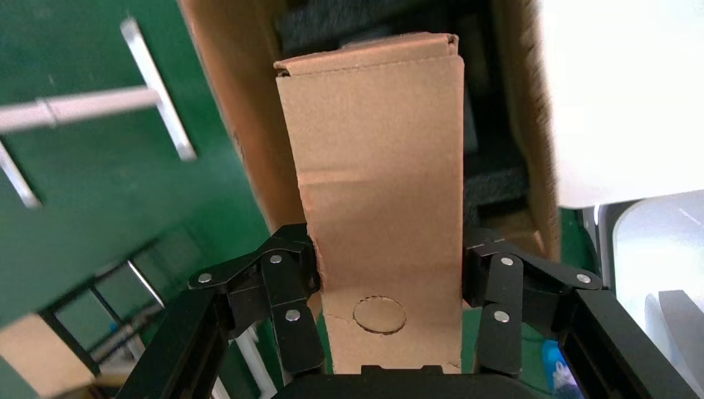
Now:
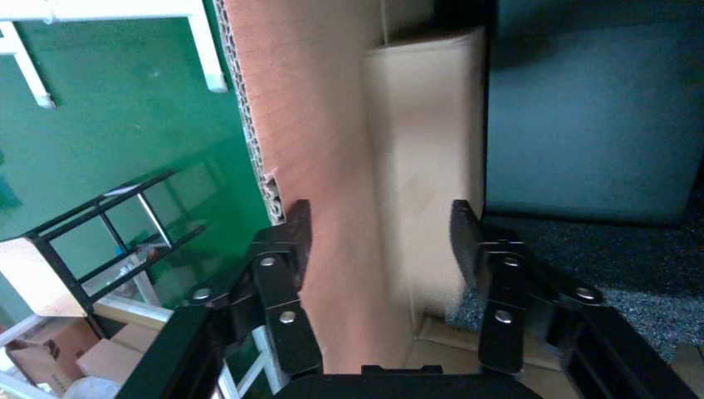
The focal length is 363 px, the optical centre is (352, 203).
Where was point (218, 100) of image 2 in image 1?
[189, 169]
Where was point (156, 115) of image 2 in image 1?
[137, 193]
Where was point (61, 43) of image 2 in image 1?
[48, 150]
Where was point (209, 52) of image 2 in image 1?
[176, 132]
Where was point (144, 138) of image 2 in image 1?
[128, 215]
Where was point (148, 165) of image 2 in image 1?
[133, 239]
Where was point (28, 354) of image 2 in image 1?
out of view
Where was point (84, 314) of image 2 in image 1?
[92, 379]
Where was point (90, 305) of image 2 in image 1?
[97, 368]
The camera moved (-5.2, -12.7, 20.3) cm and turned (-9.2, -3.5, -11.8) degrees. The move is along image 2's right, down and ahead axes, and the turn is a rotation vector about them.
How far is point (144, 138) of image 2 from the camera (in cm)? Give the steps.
Match in image 1: (128, 215)
Lens distortion: small
With the camera's turn undone = (128, 215) rotated by (9.2, 3.5, 11.8) degrees = (162, 114)
Disparity in y = 114 - 138 = -24 px
Pixels from centre = 114 - 203 = -89 px
Depth = (focal length * move down - pixels from centre * move ahead) / disparity = (363 * (-12.7) - (-89) * 20.3) / (-24) = (-4610.1 - (-1806.7)) / (-24) = -2803.4 / (-24) = 116.8 cm
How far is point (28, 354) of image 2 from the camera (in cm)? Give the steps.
Match in image 1: out of view, so can't triangulate
Depth ~ 107.5 cm
